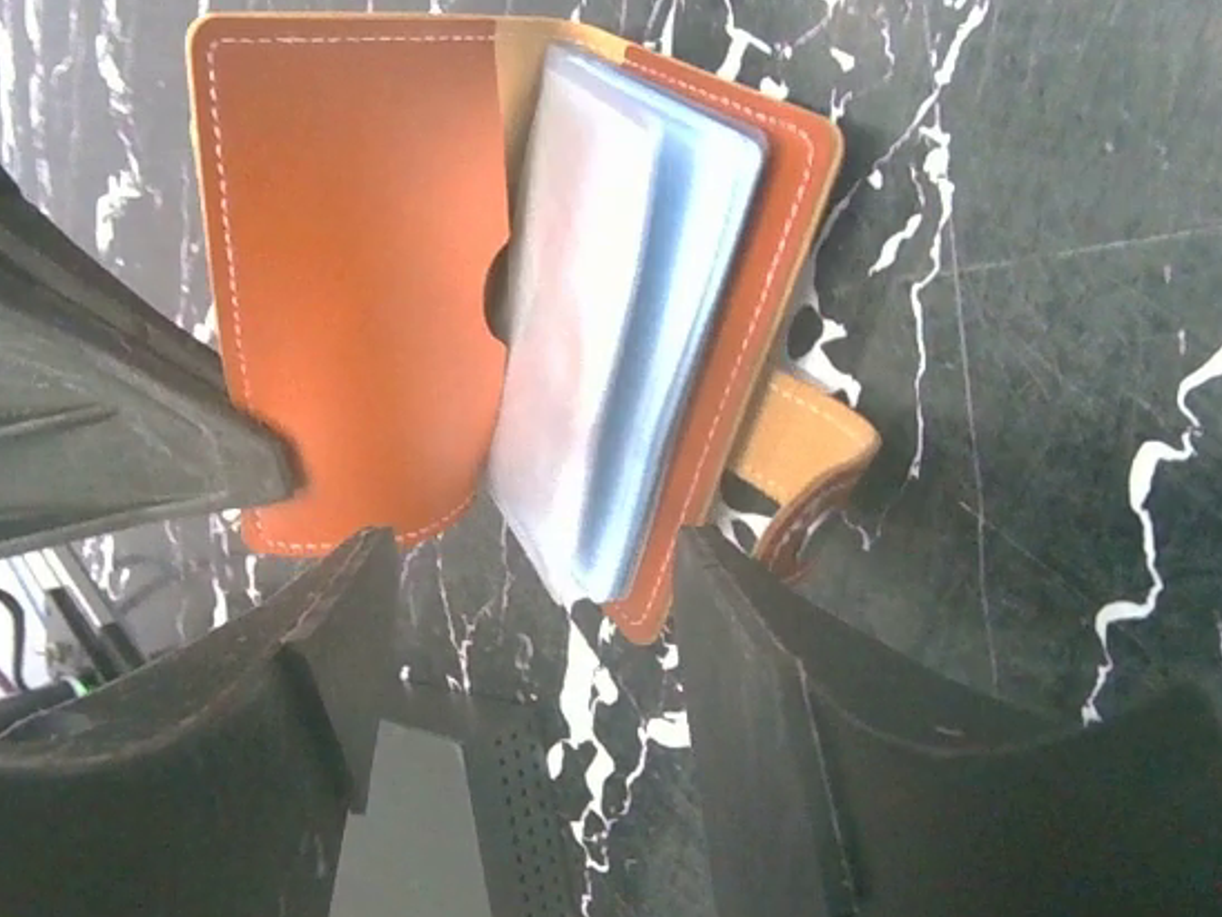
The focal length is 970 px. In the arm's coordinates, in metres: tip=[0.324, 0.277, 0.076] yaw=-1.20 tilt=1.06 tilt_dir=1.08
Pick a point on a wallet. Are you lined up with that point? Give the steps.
Wallet: at (364, 110)
Where the gripper would land if lowered vertically: (675, 493)
Gap right in the picture ≈ -0.030 m
Gap up in the picture ≈ 0.067 m
Picture right, in the arm's axes = (cos(yaw), sin(yaw)) = (cos(-1.20), sin(-1.20)) = (0.362, -0.932)
Picture up, in the arm's axes = (-sin(yaw), cos(yaw)) = (0.932, 0.362)
Move = gap right × picture right + gap up × picture up = -0.030 × (0.362, -0.932) + 0.067 × (0.932, 0.362) = (0.052, 0.052) m
Target = tip + move = (0.324, 0.277) + (0.052, 0.052) = (0.376, 0.329) m
Distance to move = √(0.052² + 0.052²) = 0.074 m
Lined up (within 0.02 m)? 0.074 ≥ 0.02, so no
